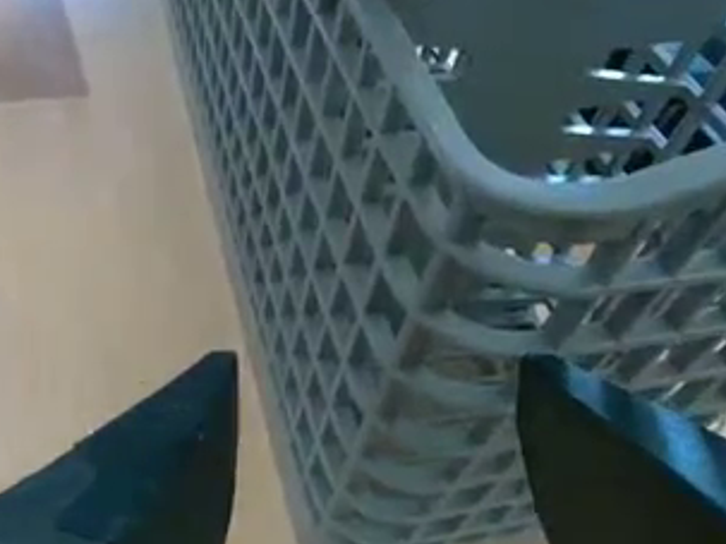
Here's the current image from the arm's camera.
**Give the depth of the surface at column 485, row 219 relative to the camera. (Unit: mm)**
About 114mm.

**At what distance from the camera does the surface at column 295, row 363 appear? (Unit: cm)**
Close to 19.2cm.

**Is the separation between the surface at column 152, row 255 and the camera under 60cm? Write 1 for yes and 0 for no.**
1

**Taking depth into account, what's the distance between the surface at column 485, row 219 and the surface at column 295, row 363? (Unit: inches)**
About 3.5in, straight-line.

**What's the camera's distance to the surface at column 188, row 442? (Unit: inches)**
Somewhere near 3.0in.

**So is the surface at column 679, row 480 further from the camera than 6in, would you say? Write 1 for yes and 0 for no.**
0

